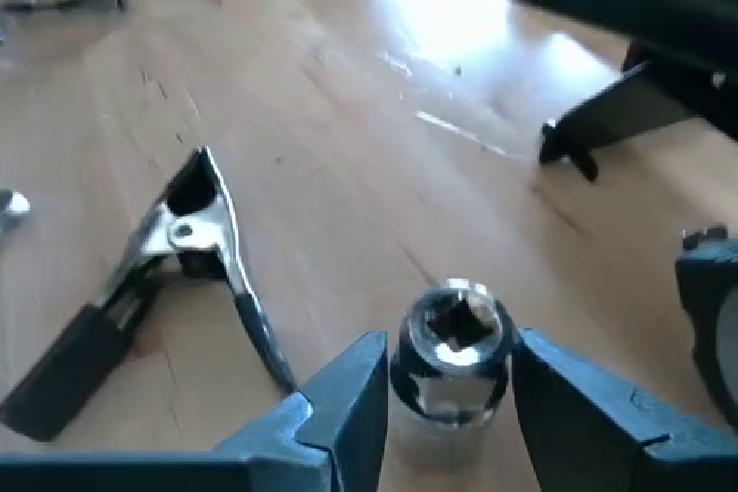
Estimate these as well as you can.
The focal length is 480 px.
(1) To back the gripper away from the spring clamp at column 148, row 288 along the image's horizontal axis, should it move left or right?
Solution: Right.
(2) With the small silver socket at column 446, row 355 as the goal, is the required motion of the spring clamp at column 148, row 288 to the left or to the right in the image?
Solution: Right.
(3) relative to the camera, is the small silver socket at column 446, row 355 farther or closer than the spring clamp at column 148, row 288?
Solution: Closer.
